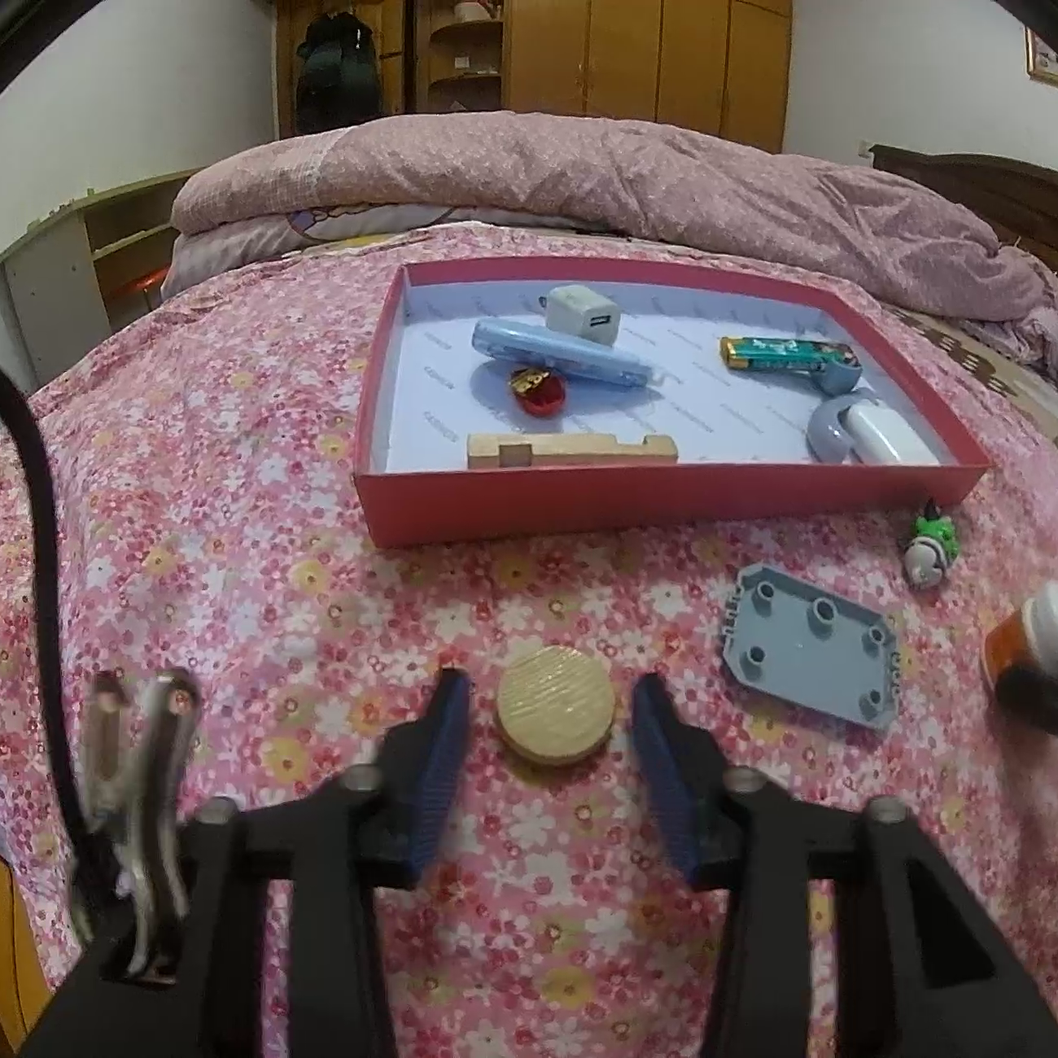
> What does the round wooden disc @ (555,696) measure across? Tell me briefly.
It's about 29 millimetres across.
